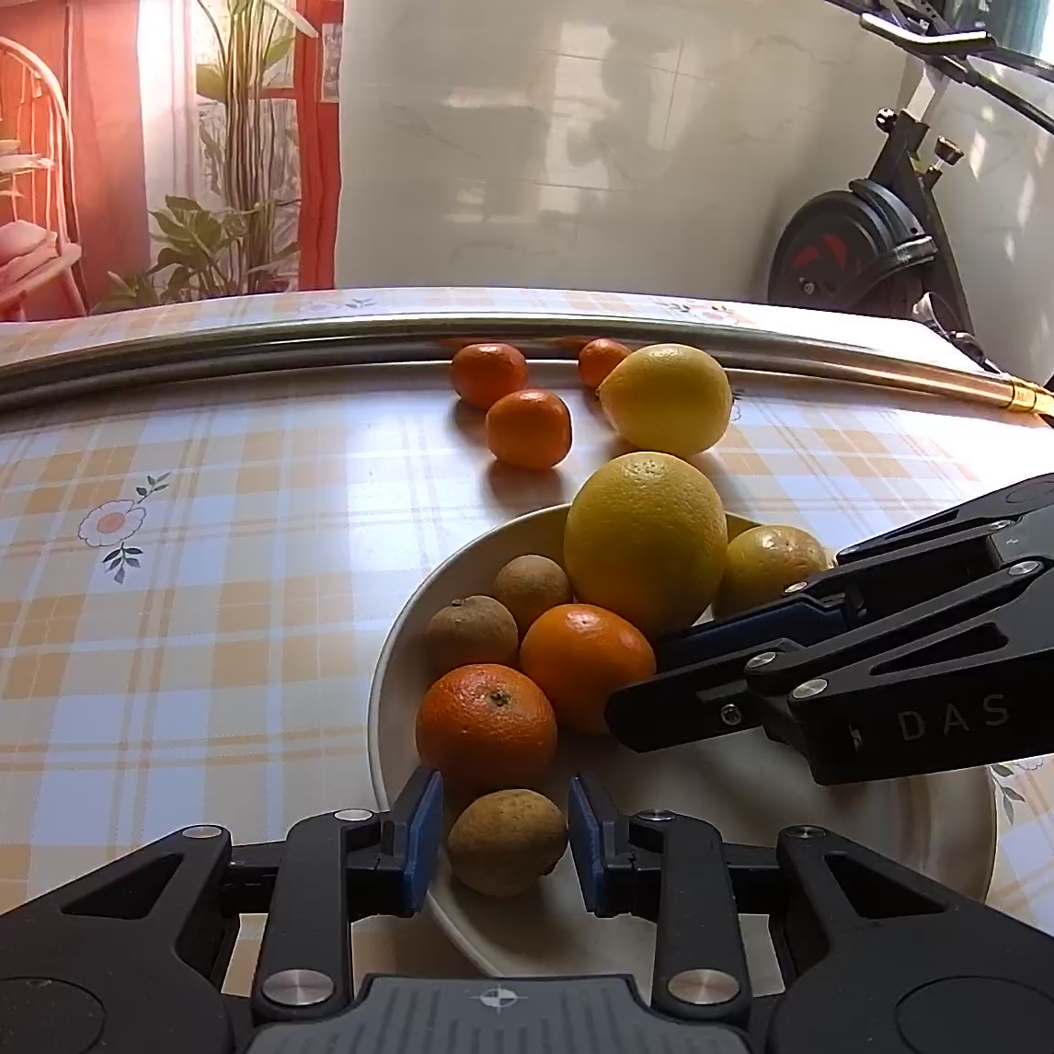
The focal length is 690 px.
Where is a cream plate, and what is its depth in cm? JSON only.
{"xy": [745, 782], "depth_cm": 19.8}
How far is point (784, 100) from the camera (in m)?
1.108
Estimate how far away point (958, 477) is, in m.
0.359
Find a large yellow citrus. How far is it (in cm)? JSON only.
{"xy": [648, 525], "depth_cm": 20.1}
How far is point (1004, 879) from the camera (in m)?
0.178
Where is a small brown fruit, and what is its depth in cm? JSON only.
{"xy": [505, 841], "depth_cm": 14.4}
